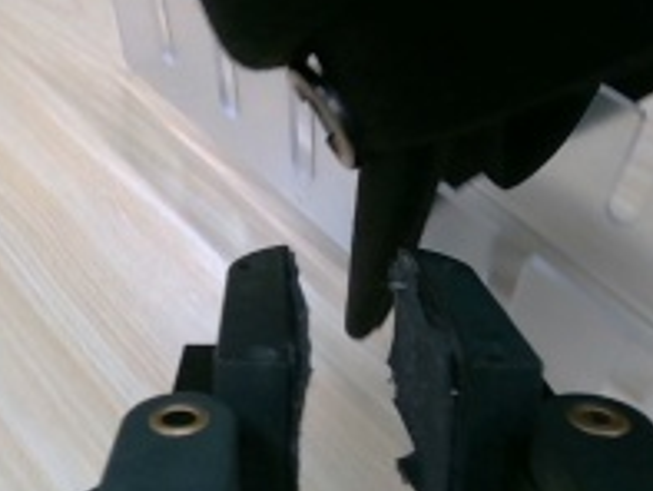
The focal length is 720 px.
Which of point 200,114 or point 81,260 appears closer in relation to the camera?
point 81,260

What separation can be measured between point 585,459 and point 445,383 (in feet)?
0.056

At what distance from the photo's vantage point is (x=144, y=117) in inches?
11.41

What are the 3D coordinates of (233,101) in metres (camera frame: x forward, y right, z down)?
(0.254, -0.033, -0.051)

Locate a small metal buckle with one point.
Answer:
(329, 117)

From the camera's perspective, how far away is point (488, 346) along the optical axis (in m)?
0.079

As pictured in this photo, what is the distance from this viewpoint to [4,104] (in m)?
0.291

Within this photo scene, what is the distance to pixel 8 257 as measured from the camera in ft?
0.808

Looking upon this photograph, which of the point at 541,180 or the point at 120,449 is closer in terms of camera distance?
the point at 120,449

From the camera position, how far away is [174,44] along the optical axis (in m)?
0.265

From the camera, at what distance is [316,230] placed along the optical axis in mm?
262

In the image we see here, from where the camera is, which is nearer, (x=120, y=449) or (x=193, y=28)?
(x=120, y=449)

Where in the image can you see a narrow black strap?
(389, 253)

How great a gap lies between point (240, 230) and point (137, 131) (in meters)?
0.065

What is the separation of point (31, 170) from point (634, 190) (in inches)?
8.31

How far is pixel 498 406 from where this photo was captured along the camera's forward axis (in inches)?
3.02

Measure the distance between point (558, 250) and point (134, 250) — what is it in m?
0.148

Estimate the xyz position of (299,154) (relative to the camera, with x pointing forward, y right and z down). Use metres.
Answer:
(0.242, -0.009, -0.030)

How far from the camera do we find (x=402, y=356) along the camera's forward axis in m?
0.101
